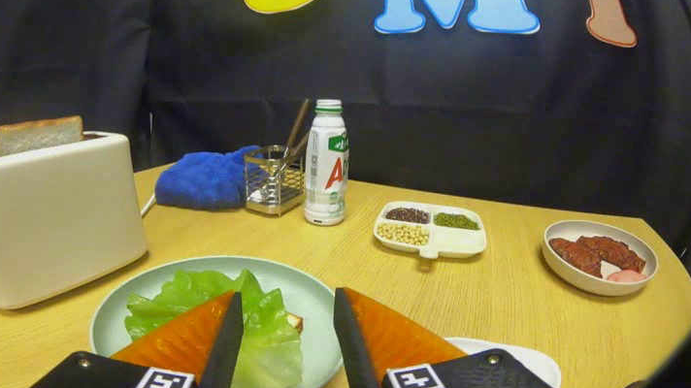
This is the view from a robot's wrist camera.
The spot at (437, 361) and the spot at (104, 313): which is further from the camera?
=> The spot at (104, 313).
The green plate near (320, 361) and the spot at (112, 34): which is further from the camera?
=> The spot at (112, 34).
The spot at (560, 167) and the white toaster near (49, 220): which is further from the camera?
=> The spot at (560, 167).
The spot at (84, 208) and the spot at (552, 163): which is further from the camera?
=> The spot at (552, 163).
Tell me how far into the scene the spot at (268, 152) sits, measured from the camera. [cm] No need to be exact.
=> Approximately 55 cm.
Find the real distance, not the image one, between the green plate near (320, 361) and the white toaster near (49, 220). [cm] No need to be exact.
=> Approximately 27 cm.
